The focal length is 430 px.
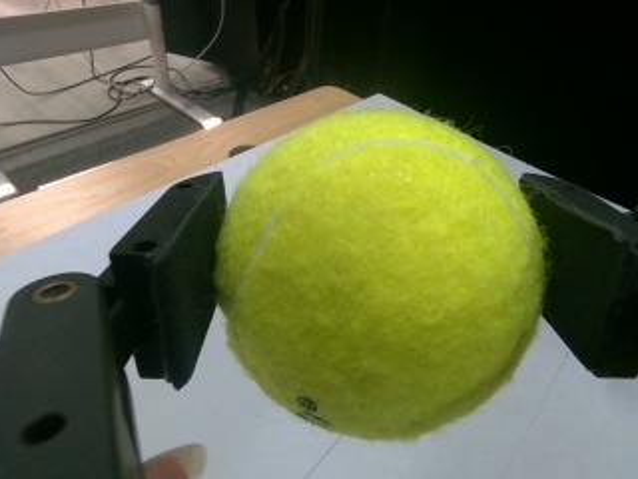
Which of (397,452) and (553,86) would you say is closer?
(397,452)

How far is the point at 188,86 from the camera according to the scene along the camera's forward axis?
2.136 metres

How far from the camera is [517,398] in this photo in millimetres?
307

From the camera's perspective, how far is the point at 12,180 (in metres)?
1.494

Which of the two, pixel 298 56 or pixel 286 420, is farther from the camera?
pixel 298 56

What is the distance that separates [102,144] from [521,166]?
5.297ft

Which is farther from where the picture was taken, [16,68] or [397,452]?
[16,68]

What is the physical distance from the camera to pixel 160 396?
0.287 meters

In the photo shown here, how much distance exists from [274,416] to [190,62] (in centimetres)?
232.6

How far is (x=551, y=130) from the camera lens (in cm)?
108.9

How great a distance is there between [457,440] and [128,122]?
1906 millimetres

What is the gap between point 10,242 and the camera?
0.410 meters

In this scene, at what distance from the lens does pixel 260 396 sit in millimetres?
293

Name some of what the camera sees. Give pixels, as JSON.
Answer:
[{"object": "held ball", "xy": [379, 270]}]

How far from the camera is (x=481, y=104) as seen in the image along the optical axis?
49.12 inches

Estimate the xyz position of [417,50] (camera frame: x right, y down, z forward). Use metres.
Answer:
(0.320, -0.609, 1.376)

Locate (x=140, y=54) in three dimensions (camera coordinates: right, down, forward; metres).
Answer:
(-0.945, -0.981, 2.339)

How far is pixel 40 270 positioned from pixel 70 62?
7.505ft
